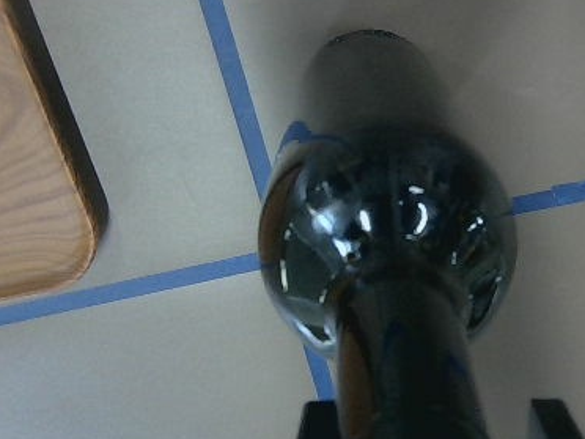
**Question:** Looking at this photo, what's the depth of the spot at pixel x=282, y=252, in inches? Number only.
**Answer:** 7.7

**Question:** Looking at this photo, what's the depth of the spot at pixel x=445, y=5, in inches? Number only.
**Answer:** 12.5

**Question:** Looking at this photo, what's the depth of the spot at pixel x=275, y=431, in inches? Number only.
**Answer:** 16.9

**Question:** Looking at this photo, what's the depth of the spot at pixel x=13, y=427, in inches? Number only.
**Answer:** 17.1

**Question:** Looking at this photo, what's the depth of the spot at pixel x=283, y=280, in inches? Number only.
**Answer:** 7.7

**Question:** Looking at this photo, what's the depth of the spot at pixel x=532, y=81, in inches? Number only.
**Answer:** 13.0

